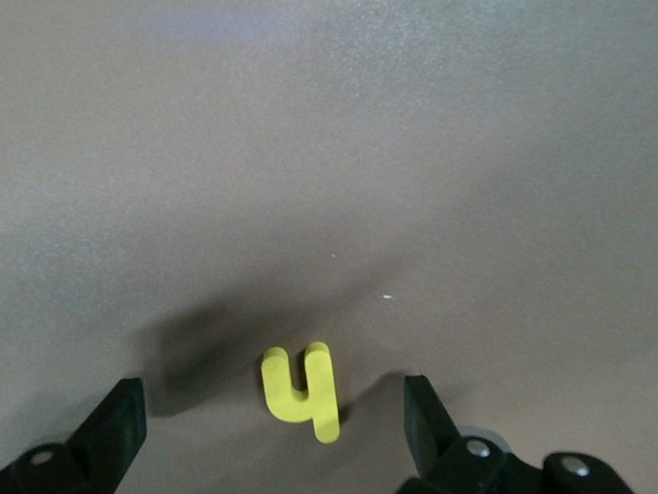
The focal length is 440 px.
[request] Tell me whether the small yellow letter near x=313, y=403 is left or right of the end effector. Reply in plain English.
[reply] The lateral correction needed for the small yellow letter near x=313, y=403 is to the right.
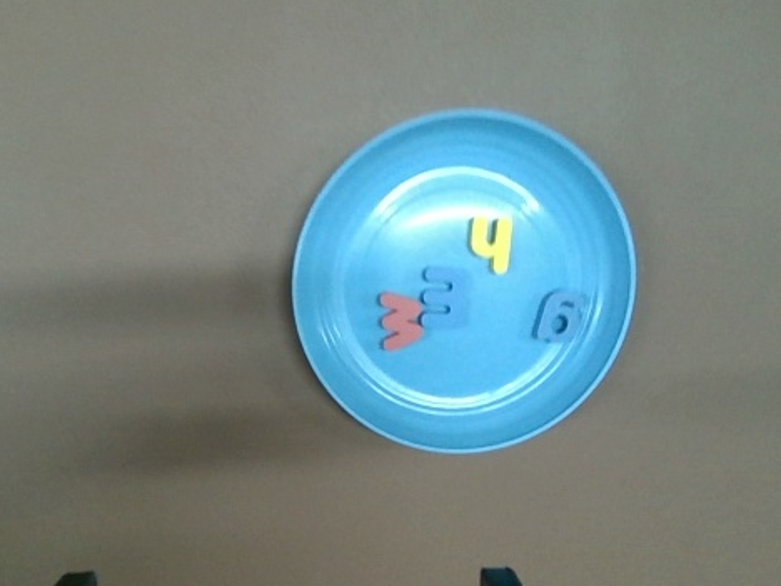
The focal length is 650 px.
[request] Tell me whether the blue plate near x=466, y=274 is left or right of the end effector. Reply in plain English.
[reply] The lateral correction needed for the blue plate near x=466, y=274 is to the right.
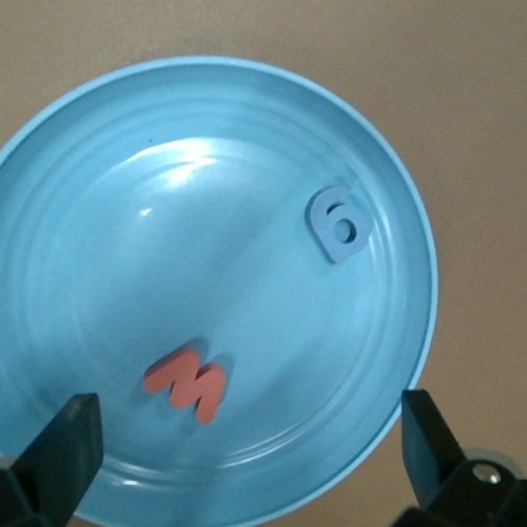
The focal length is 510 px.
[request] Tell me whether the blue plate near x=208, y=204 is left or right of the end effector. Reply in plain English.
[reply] The lateral correction needed for the blue plate near x=208, y=204 is to the left.
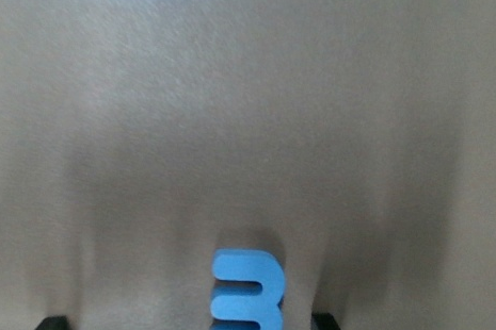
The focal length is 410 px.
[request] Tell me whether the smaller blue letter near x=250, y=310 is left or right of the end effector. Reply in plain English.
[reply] The lateral correction needed for the smaller blue letter near x=250, y=310 is to the right.
